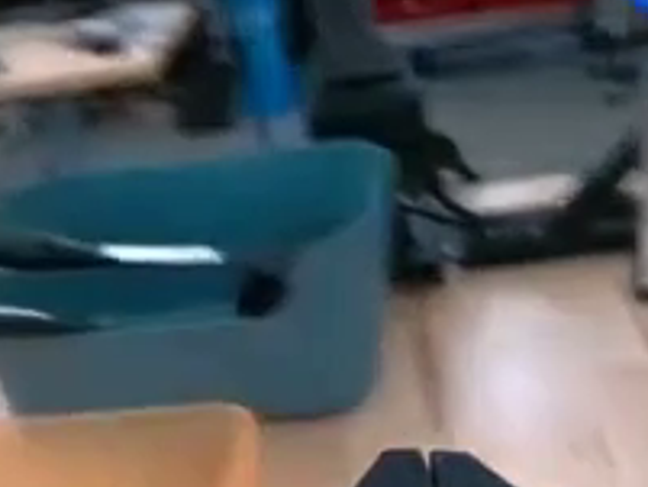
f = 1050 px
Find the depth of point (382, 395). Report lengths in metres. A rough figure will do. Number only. 0.66
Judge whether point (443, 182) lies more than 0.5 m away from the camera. Yes
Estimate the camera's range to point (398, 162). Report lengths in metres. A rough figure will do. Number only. 0.75
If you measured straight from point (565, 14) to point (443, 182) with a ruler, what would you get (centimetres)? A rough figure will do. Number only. 473
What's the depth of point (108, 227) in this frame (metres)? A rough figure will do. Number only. 0.76
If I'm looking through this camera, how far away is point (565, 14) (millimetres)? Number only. 5409
